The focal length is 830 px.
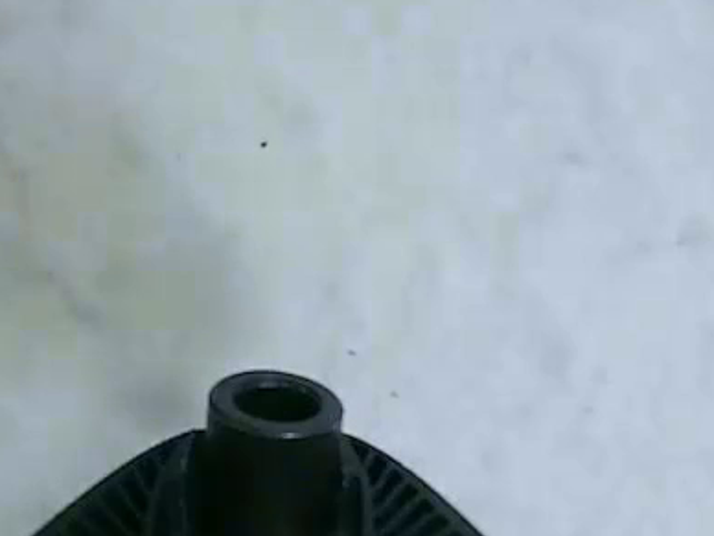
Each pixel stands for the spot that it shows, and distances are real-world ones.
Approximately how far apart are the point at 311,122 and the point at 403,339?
39mm

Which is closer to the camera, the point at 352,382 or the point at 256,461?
the point at 256,461

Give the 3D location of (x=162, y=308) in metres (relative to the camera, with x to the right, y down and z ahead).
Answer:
(-0.033, 0.007, 0.139)

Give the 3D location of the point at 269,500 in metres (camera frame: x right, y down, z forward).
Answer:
(-0.012, 0.032, 0.111)

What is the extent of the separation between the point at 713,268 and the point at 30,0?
0.378 feet

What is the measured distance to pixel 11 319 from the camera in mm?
138

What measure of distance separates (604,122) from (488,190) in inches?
0.79

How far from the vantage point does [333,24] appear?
0.423 ft

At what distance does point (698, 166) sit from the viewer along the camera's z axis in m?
0.135

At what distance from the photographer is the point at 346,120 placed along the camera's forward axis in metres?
0.132

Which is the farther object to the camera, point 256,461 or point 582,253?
point 582,253

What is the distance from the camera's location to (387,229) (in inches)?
5.37

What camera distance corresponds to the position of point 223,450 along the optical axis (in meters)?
0.111

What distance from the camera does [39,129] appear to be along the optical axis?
0.131 m

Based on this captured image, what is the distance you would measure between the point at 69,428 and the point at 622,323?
9.7 cm

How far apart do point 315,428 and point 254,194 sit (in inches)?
1.66

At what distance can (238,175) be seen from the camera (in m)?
0.134

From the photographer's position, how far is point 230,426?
0.359ft

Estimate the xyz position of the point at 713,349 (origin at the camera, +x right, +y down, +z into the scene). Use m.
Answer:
(0.059, 0.014, 0.143)

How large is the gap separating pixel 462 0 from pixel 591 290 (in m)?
0.050
